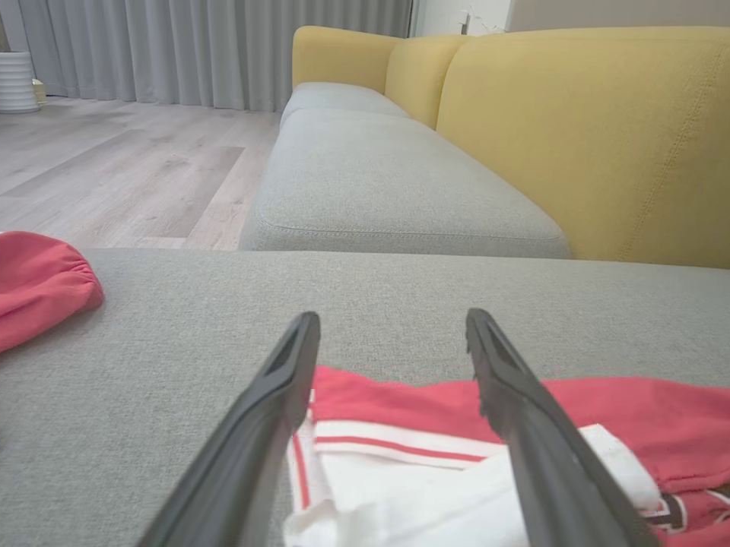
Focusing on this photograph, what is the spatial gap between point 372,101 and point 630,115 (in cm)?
153.9

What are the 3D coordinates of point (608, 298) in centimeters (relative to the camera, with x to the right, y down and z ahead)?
(24.4, 2.4, 35.3)

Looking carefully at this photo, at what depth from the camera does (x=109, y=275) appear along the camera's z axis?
0.343 metres

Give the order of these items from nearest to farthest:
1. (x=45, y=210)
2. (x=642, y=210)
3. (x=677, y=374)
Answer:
(x=677, y=374) → (x=642, y=210) → (x=45, y=210)

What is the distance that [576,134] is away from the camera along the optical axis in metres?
0.701

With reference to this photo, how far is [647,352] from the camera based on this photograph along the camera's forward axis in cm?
27.6

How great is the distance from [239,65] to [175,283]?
3.575 meters

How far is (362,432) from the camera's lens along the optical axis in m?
0.186

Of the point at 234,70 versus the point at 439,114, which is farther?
the point at 234,70

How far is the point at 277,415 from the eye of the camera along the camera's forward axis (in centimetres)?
7.6

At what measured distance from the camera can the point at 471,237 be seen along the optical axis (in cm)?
59.1

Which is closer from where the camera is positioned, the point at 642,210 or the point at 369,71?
the point at 642,210

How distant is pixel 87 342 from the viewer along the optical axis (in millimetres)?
257

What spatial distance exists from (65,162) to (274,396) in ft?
7.334

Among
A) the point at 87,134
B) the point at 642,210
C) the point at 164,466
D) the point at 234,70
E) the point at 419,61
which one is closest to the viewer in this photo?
the point at 164,466

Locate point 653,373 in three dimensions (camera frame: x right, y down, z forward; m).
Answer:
(0.215, 0.074, 0.256)

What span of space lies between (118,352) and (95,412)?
50 mm

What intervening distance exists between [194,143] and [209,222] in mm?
1191

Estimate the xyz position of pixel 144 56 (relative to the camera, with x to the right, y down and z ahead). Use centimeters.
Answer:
(-181.5, -179.6, 318.6)

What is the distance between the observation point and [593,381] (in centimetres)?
22.1

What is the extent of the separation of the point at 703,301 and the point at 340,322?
39.4cm

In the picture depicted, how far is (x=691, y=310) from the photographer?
0.345m

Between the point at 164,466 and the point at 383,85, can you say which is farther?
the point at 383,85
